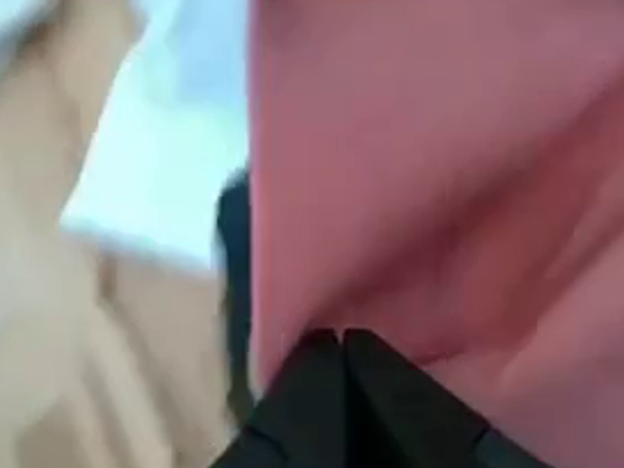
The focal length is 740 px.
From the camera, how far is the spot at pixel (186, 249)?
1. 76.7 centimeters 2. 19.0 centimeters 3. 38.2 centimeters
3

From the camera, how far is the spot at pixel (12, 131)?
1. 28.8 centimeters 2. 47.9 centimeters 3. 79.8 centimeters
2

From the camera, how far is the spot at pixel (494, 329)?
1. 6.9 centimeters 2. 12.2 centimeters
2

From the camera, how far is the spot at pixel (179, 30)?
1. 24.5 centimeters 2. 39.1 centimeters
2

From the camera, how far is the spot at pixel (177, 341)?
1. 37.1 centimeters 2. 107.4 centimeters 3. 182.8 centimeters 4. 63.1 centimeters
1

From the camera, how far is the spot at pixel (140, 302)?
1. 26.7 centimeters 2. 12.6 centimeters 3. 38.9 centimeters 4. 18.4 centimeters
3

